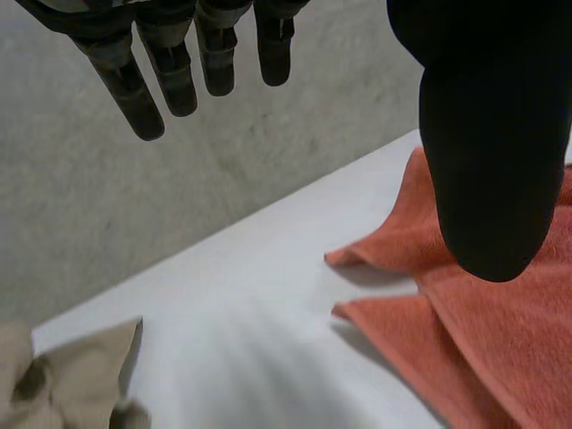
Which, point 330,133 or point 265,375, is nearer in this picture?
point 265,375

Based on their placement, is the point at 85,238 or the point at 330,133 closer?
the point at 85,238

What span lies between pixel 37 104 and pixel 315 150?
0.488 m

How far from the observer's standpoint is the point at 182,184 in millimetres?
636

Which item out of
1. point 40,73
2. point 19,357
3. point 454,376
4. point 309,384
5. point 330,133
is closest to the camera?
point 454,376

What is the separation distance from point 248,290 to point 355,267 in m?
0.129

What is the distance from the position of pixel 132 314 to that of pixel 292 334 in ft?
0.886

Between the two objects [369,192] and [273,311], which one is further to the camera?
[369,192]

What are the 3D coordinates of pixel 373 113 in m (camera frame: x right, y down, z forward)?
(0.196, -0.236, 0.796)

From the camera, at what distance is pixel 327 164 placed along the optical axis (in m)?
0.764

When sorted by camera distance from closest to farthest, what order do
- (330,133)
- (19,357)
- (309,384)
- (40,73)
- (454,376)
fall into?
(454,376)
(309,384)
(19,357)
(40,73)
(330,133)

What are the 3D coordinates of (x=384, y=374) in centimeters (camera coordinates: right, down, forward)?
(6.7, 10.7, 23.9)

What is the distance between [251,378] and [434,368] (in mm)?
139

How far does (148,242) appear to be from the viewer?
62.6cm

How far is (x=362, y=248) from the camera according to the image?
0.348 metres

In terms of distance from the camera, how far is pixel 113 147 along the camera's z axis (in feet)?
1.891

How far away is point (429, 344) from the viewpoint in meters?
0.237

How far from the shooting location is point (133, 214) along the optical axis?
60.7cm

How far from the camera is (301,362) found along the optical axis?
0.909 ft

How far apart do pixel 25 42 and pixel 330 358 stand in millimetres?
596

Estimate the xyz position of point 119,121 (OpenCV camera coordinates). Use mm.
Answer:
(-275, -159, 573)

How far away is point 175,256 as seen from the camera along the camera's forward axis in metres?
0.633

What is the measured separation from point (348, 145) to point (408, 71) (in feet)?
0.796
